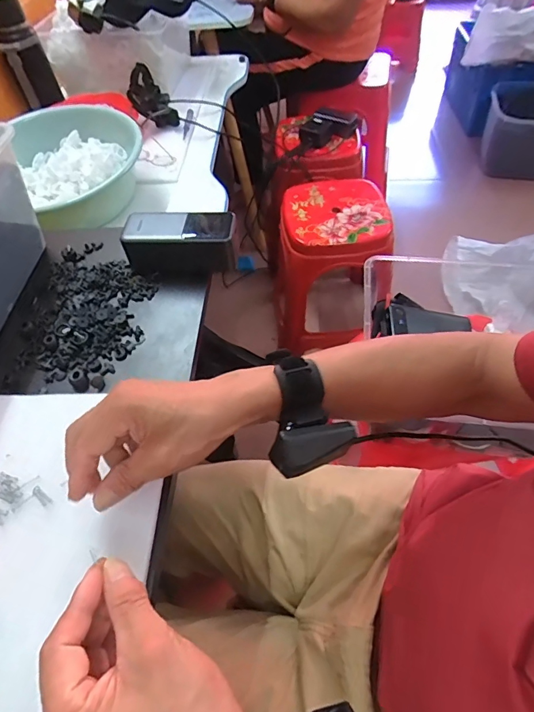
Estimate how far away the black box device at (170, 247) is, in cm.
52.1
